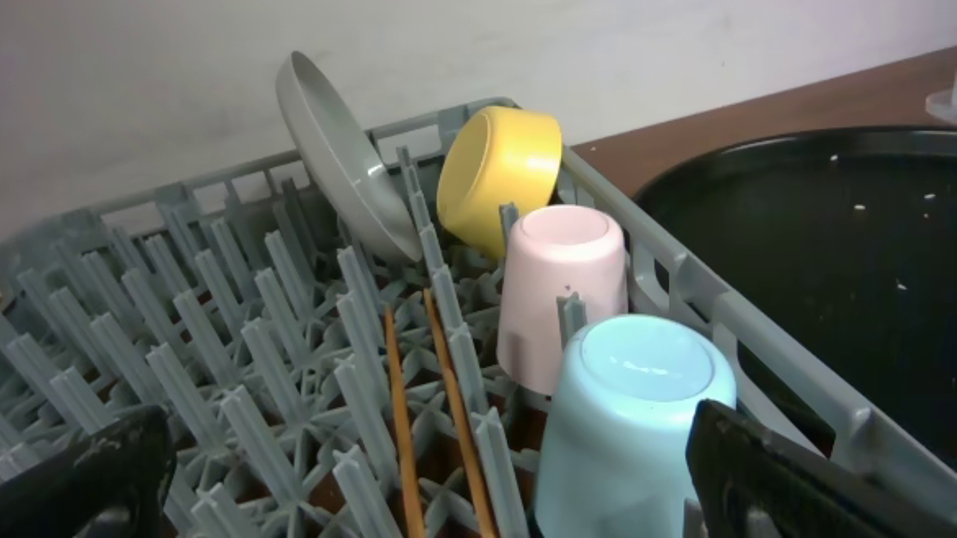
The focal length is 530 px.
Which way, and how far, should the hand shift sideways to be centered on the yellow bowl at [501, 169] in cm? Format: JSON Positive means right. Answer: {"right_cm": 4}
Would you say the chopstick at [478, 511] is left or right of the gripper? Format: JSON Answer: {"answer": "right"}
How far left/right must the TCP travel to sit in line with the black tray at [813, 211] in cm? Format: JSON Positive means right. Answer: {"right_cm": 29}
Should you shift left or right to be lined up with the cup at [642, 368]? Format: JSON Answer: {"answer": "right"}
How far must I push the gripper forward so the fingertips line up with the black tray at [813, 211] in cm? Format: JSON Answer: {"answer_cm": 31}
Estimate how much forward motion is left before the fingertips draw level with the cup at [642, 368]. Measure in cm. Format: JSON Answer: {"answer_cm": 7}
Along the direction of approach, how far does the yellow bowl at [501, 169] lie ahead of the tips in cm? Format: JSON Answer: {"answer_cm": 27}
